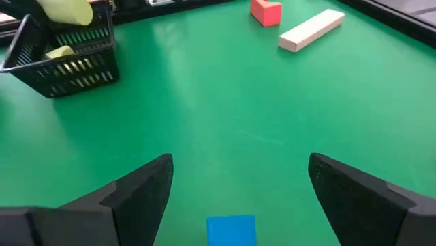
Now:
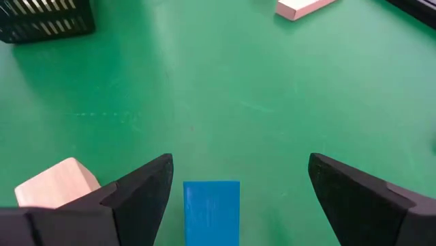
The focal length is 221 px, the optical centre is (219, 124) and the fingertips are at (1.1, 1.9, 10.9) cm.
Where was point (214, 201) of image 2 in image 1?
[233, 235]
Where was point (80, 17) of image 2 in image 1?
[108, 70]
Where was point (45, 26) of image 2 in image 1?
[80, 81]
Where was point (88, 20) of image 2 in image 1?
[114, 70]
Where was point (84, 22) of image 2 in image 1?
[110, 73]
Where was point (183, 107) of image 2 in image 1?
[201, 145]
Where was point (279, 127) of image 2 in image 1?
[289, 158]
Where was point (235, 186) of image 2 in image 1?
[251, 220]
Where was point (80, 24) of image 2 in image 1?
[107, 75]
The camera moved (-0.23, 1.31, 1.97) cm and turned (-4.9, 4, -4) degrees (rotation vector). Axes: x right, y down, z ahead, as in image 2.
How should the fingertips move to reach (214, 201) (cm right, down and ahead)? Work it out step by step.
Match in image 1: (233, 235)
Lens distortion: small, but the parallax is too slight for a reliable depth
Estimated depth: about 10.7 cm
Right of the camera = (x - centre x) * depth / focal length = (214 - 219) * 10.7 / 221 = -0.2 cm
Down from the camera = (y - centre y) * depth / focal length = (201 - 124) * 10.7 / 221 = 3.7 cm
From the fingertips = (right, down, depth) - fingertips = (-0.2, 3.7, 10.7) - (1.1, 1.9, 10.9) = (-1.3, 1.8, -0.2) cm
Would the fingertips close on that exact spot? maybe
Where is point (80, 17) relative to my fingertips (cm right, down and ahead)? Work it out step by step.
Match in image 1: (108, 70)
Lens distortion: small
Corrected for the turn = (108, 70) rotated by (4.9, -4, 4) degrees = (90, 38)
Parallax in y = 38 - 17 = 21 px
Pixels from centre = 38 - 124 = -86 px
Depth = (focal length * move down - pixels from centre * move ahead) / parallax = (221 * 1.31 - (-86) * 1.97) / 21 = (289.51 - (-169.42)) / 21 = 458.93 / 21 = 21.9 cm
Right of the camera: about -13.9 cm
Down from the camera: about -10.7 cm
From the fingertips = (right, down, depth) - fingertips = (-13.9, -10.7, 21.9) - (1.1, 1.9, 10.9) = (-15.0, -12.6, 11.0) cm
Would the fingertips close on that exact spot? no
